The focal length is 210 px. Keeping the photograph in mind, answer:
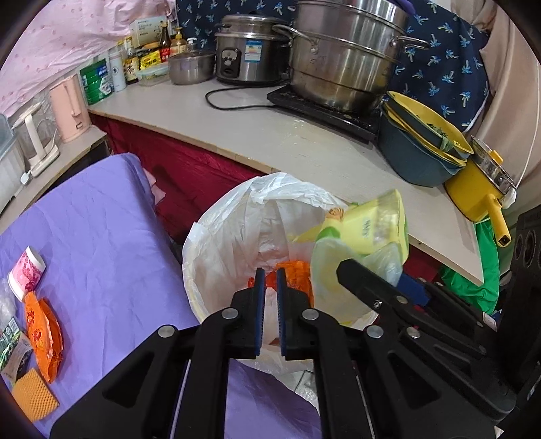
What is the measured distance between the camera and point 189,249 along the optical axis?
237mm

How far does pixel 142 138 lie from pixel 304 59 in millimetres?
555

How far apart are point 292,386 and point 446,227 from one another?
85.7 centimetres

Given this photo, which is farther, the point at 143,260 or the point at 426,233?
the point at 426,233

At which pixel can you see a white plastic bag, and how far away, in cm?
(237,216), 30.3 cm

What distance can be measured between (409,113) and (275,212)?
0.308 m

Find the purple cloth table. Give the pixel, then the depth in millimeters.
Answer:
(101, 236), 251 millimeters

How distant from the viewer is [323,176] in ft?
1.100

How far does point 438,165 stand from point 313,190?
0.878ft

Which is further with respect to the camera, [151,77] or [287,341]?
[151,77]

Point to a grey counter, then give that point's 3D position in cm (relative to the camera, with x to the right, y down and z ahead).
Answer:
[271, 135], at (-0.1, -16.8, 39.4)

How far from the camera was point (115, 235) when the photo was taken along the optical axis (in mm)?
259

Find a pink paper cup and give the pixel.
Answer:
(27, 270)

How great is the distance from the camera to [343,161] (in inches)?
14.63

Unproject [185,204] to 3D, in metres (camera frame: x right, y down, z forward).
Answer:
(-0.323, -0.055, 0.739)

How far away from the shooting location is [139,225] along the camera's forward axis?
0.278m

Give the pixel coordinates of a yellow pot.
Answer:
[480,189]

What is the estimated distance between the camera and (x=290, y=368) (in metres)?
0.166

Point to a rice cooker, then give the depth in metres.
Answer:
(247,51), 0.468 metres

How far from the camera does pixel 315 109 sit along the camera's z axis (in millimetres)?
418

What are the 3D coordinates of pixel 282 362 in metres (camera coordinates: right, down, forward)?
(0.011, 0.138, 0.166)

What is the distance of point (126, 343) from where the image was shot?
173 mm

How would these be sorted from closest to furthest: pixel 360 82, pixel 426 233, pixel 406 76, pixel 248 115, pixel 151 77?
pixel 426 233 < pixel 360 82 < pixel 248 115 < pixel 406 76 < pixel 151 77
